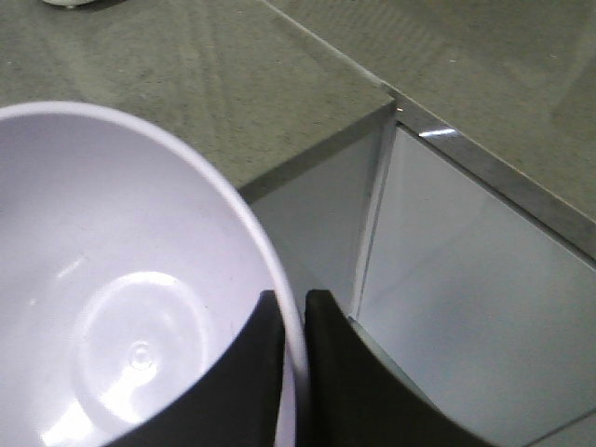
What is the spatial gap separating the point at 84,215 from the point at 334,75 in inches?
19.10

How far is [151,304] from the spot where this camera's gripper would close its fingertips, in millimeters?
58

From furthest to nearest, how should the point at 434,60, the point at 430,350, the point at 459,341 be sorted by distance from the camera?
the point at 430,350 > the point at 459,341 > the point at 434,60

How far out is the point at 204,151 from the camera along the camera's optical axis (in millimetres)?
528

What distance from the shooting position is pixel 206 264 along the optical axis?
0.475ft

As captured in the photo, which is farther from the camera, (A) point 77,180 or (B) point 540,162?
(B) point 540,162

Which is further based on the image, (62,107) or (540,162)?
(540,162)

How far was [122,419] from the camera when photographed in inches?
5.57

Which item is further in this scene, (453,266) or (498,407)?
(498,407)

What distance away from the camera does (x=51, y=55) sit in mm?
649

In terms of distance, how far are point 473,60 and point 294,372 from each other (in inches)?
22.82

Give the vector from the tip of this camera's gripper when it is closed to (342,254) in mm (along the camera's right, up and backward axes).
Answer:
(78, -51, -692)

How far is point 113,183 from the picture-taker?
14.1 cm

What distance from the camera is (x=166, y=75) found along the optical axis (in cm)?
61.9

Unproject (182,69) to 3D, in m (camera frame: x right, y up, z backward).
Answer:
(-0.155, 0.187, -0.621)

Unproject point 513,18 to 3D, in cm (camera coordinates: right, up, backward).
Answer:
(29.1, 25.8, -63.0)

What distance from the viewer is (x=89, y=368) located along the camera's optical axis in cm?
14.7

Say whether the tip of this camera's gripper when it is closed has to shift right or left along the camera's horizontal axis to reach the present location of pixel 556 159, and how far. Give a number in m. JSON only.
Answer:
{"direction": "right", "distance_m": 0.266}

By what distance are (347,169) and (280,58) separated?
176 millimetres

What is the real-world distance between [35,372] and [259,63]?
20.72 inches

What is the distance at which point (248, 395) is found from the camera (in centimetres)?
7.1

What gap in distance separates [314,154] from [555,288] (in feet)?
1.049

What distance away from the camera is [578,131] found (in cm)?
49.6

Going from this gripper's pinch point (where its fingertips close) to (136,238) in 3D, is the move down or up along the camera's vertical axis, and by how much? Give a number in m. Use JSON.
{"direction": "up", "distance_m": 0.020}

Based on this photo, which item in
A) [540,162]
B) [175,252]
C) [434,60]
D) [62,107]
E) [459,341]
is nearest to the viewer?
[62,107]

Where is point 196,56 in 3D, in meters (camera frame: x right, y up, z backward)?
(-0.138, 0.209, -0.635)

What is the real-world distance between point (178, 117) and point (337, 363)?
523 millimetres
